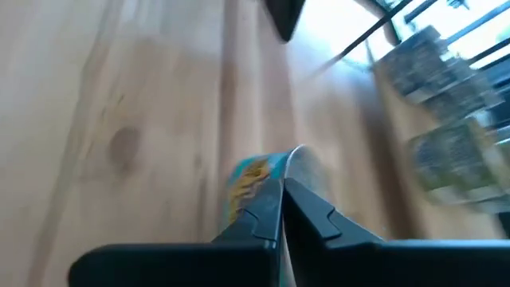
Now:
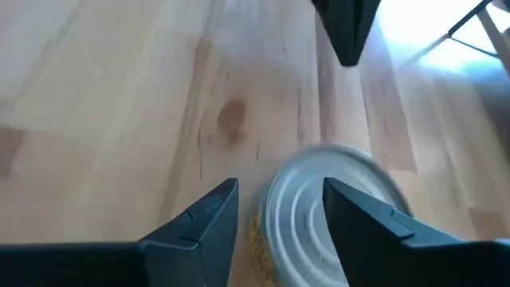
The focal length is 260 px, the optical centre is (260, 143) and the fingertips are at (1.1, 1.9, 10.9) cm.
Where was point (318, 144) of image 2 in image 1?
[214, 170]
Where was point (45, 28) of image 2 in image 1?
out of view
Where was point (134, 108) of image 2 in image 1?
out of view
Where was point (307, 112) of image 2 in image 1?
[206, 136]
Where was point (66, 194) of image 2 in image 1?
out of view
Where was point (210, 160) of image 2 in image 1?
[96, 201]
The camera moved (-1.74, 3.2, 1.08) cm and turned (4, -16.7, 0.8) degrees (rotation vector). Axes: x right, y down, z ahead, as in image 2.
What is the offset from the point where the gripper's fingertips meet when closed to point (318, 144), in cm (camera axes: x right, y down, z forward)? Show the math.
In image 1: (214, 170)
Lens distortion: small
With the camera's turn undone = (214, 170) rotated by (-4, 16.7, -0.8) degrees = (291, 188)
Shift in y = 188 - 144 = 44 px
Pixels from centre = 188 - 143 = 45 px
Depth = (focal length * move down - pixels from centre * move ahead) / shift = (260 * 3.2 - 45 * 1.08) / 44 = (832 - 48.6) / 44 = 783.4 / 44 = 17.8 cm
Right of the camera = (x - centre x) * depth / focal length = (318 - 260) * 17.8 / 260 = 4.0 cm
Down from the camera = (y - centre y) * depth / focal length = (144 - 143) * 17.8 / 260 = 0.1 cm
Offset = (right, down, depth) - fingertips = (4.0, 0.1, 17.8) - (1.1, 1.9, 10.9) = (2.9, -1.8, 6.9) cm
Would closing now pinch that exact spot? no
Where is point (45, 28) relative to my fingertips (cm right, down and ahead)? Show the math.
In image 1: out of view, so can't triangulate
Estimated depth: about 15.4 cm
Right of the camera: about -12.9 cm
Down from the camera: about -6.9 cm
Offset = (right, down, depth) - fingertips = (-12.9, -6.9, 15.4) - (1.1, 1.9, 10.9) = (-14.0, -8.8, 4.5) cm
Would closing now pinch that exact spot? no
